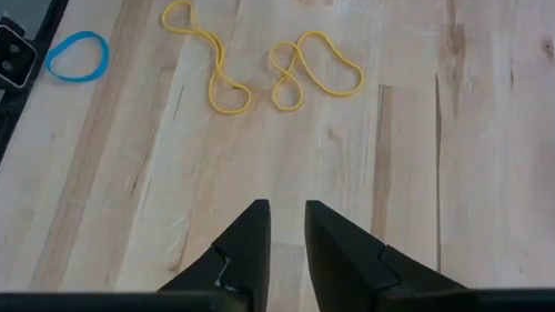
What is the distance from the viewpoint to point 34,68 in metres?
0.329

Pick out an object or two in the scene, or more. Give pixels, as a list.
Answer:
- twisted yellow band [284,71]
- blue band [77,57]

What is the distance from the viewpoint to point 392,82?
0.970ft

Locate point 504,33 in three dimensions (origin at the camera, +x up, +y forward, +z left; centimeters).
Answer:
(10.0, 30.2, -18.5)

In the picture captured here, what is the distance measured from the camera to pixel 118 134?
0.994 ft

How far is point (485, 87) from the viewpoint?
28.6 cm

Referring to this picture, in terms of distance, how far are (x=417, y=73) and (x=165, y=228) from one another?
23.3 centimetres

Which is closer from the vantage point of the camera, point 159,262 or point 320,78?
point 159,262

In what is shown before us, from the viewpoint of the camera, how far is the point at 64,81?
0.329 metres

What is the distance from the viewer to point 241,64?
0.316 meters

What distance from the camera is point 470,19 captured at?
0.310 metres

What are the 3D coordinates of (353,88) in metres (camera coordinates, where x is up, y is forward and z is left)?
(0.055, 0.297, -0.061)

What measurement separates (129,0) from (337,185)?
0.916ft

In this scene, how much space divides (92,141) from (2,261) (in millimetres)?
116

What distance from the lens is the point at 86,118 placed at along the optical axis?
1.024 feet

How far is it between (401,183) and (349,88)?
3.45 inches

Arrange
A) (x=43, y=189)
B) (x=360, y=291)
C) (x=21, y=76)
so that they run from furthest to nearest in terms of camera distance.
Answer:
(x=21, y=76)
(x=43, y=189)
(x=360, y=291)

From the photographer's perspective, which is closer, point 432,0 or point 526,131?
point 526,131
